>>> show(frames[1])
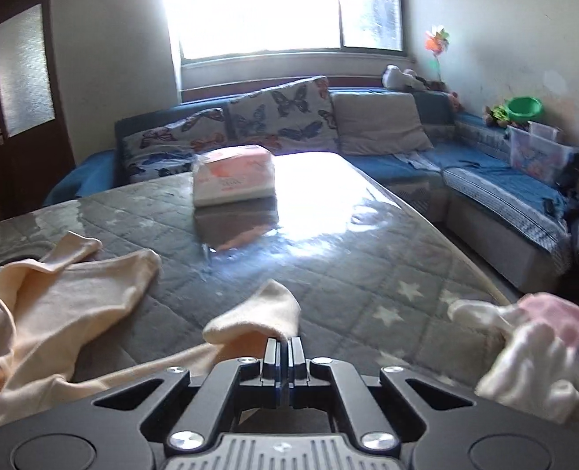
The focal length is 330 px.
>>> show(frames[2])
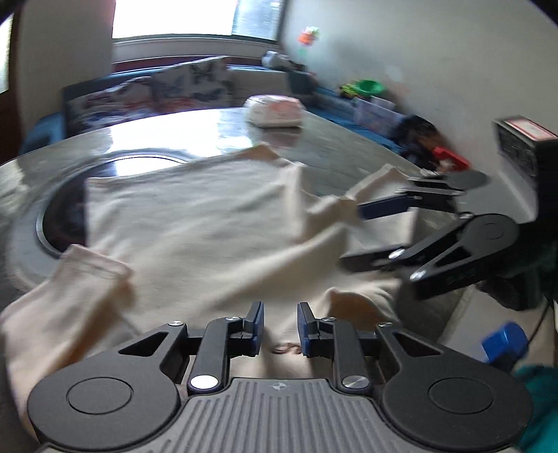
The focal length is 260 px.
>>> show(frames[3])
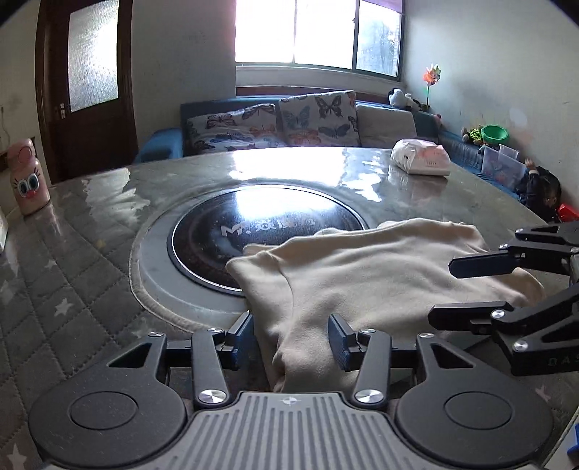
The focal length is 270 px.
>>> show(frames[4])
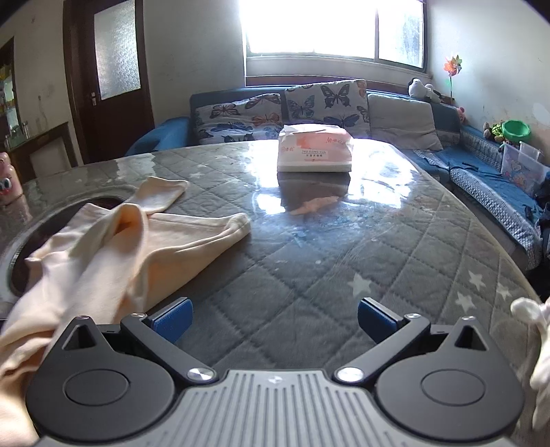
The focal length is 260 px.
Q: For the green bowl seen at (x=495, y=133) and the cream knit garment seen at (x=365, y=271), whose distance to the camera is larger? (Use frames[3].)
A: That would be the green bowl.
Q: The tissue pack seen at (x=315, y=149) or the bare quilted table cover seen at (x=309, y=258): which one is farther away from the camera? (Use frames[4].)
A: I think the tissue pack.
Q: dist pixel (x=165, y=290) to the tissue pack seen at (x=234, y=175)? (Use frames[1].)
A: Estimated: 20.8 centimetres.
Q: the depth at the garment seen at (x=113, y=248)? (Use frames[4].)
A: Looks like 20.1 centimetres.
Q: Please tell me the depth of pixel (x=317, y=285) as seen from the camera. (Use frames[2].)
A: Somewhere near 21.5 centimetres.
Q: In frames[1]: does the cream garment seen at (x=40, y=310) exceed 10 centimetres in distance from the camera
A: yes
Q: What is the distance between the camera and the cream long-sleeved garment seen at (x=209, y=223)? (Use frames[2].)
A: Approximately 25.1 centimetres.
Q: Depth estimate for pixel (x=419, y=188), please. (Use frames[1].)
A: Approximately 155.8 centimetres.
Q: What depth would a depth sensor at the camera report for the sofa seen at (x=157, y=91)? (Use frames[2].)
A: The camera is 142.2 centimetres from the sofa seen at (x=157, y=91).
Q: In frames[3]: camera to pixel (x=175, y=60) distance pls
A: Estimated at 140.2 centimetres.
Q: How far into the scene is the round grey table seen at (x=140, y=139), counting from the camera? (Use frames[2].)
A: 40.9 centimetres from the camera.
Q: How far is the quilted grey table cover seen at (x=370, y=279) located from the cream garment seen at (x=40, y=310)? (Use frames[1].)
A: Somewhere around 32.9 centimetres.
